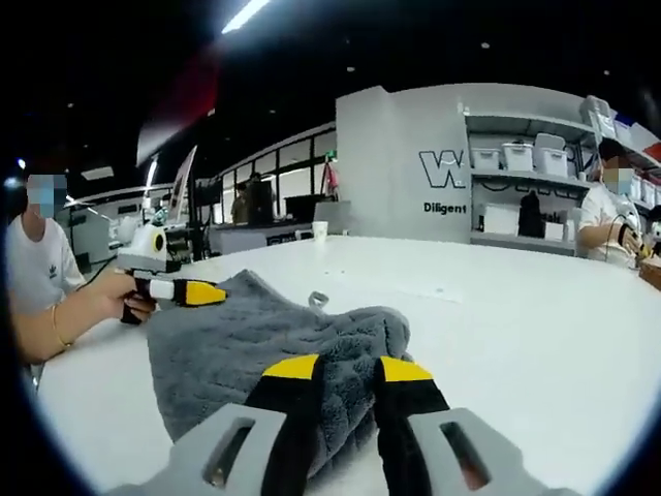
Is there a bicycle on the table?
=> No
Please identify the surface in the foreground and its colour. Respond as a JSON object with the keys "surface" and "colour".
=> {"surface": "table", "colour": "white"}
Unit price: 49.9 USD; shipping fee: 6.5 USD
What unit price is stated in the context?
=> The stated unit price is 49.9 USD.
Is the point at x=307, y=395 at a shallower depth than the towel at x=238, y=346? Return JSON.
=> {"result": true}
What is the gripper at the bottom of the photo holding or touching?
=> A grey cloth
